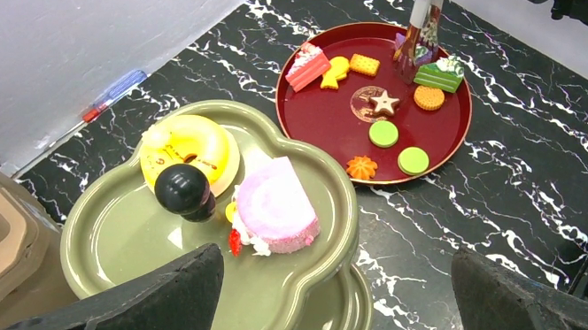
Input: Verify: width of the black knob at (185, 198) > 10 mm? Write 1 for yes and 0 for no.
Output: 1
